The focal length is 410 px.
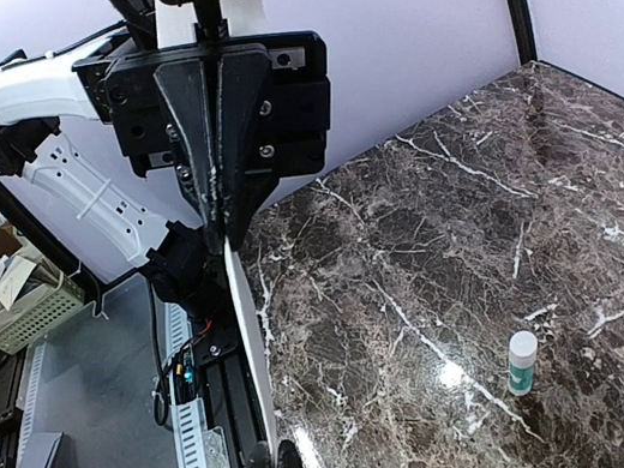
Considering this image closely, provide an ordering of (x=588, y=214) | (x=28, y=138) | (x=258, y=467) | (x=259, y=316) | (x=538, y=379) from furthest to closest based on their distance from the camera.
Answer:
(x=259, y=316), (x=588, y=214), (x=28, y=138), (x=538, y=379), (x=258, y=467)

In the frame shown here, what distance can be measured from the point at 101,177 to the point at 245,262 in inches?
10.58

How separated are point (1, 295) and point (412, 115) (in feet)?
3.029

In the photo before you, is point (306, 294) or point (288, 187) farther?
point (288, 187)

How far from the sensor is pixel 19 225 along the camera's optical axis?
60.3cm

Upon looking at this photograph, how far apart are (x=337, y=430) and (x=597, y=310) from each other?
0.985 feet

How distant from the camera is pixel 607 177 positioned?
0.454m

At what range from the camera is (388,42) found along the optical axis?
2.171 ft

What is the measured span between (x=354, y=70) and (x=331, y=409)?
0.542 m

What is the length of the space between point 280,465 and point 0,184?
2.416 ft

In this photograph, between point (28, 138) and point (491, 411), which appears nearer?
point (491, 411)

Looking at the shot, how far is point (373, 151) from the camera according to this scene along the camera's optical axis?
2.300 ft

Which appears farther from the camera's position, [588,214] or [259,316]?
[259,316]

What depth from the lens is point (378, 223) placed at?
1.891 feet

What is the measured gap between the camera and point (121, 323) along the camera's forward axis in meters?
0.655

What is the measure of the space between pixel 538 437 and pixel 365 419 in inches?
6.86

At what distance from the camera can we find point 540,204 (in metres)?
0.477

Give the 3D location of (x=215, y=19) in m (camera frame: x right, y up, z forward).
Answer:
(-0.039, 0.091, 0.156)

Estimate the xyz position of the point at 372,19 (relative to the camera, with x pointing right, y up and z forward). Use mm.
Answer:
(109, 362, 632)

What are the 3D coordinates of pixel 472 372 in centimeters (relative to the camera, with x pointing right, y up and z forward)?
(16.3, -13.7, 37.7)

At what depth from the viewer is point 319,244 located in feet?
1.959

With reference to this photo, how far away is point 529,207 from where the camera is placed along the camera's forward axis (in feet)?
1.584

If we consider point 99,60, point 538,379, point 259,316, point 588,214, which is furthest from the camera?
point 259,316
